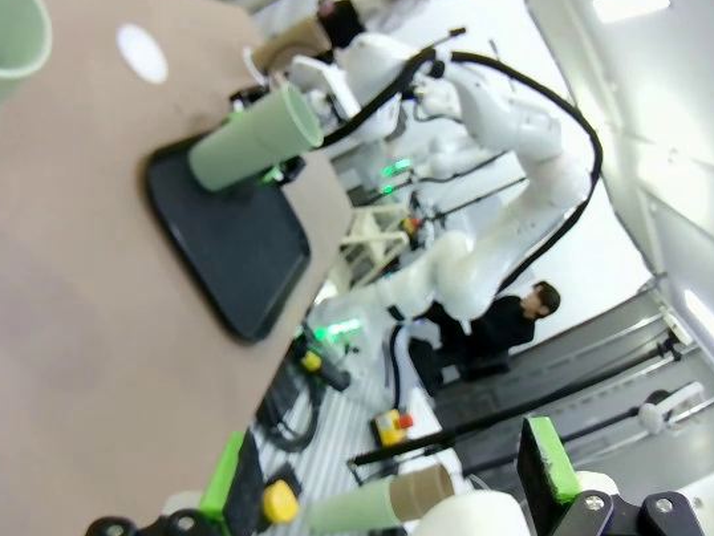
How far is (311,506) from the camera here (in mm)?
793

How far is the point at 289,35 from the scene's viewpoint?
0.904 meters

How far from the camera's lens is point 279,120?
1.791 ft

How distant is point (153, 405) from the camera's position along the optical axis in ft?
1.286

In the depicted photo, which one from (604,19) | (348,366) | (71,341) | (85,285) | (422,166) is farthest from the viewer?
(604,19)

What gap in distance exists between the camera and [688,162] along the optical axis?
8.970 feet

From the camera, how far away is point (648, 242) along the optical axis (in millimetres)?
4135

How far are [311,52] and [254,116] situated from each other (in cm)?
45.7

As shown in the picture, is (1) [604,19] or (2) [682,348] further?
(1) [604,19]

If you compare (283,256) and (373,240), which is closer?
(283,256)

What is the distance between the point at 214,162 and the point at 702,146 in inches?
121.43

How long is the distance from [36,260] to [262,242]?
1.319 feet

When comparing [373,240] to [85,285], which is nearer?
[85,285]

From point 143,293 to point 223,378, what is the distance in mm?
133

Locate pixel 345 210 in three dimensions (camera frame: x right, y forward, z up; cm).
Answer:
(-2.8, 121.9, 14.7)

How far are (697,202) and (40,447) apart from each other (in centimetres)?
377.0

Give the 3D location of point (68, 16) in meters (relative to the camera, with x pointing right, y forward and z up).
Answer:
(-0.334, 0.434, 0.293)

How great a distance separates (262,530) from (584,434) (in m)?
2.764

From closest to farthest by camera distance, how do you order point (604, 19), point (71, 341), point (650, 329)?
point (71, 341) → point (604, 19) → point (650, 329)

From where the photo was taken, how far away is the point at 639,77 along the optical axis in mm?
2879

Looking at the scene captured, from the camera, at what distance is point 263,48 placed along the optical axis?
93.7cm

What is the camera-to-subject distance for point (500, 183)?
239.1 centimetres

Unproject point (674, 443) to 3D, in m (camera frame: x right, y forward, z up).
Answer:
(2.108, 2.555, -1.160)
